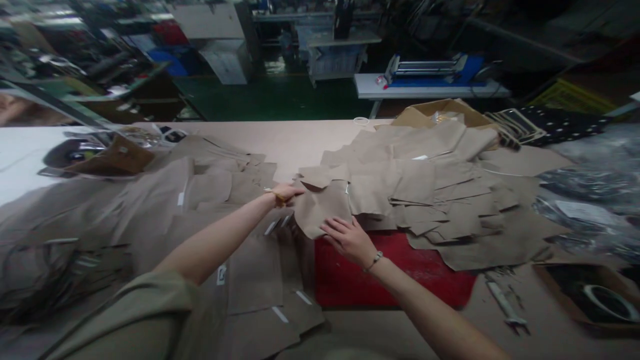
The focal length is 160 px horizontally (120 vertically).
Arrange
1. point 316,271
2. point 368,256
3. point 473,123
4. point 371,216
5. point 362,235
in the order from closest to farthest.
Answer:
point 368,256 → point 362,235 → point 316,271 → point 371,216 → point 473,123

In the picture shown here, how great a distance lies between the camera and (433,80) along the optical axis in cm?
126.9

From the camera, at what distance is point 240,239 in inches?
12.48

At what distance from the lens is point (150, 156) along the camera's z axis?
2.458 feet

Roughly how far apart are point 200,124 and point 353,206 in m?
1.067

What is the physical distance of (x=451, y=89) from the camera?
4.162 ft

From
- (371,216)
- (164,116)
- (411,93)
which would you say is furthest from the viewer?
(164,116)

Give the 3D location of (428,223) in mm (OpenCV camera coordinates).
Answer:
(381, 189, 519)

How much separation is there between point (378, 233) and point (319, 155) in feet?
1.691

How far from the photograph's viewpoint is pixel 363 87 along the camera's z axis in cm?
133.9

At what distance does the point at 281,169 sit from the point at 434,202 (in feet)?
2.021

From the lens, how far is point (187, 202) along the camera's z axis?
555 mm

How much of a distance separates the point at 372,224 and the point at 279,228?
12.43 inches

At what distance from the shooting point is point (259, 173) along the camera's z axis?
0.709 m

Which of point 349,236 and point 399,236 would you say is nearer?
point 349,236

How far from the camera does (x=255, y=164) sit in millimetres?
744

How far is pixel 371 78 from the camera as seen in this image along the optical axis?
1407 millimetres

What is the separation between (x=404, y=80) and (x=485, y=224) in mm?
1484

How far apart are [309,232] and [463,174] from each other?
0.628m

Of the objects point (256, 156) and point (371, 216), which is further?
point (256, 156)

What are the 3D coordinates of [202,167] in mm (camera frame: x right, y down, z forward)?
(-456, -68, 653)

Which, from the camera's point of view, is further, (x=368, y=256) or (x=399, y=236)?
(x=399, y=236)

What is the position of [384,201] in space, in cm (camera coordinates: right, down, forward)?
(22.1, 8.6, 48.9)
